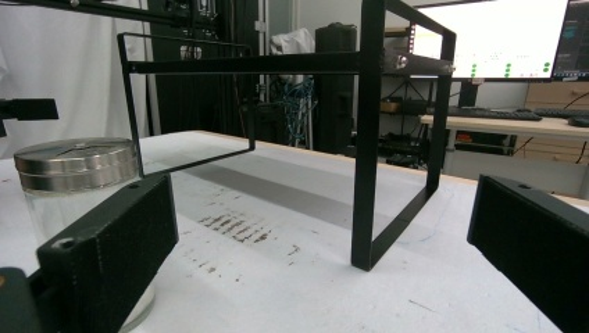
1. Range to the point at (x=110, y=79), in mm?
1700
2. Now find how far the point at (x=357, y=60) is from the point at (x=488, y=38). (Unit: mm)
1490
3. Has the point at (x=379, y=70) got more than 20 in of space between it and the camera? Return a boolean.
False
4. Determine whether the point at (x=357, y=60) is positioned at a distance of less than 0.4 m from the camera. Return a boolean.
True
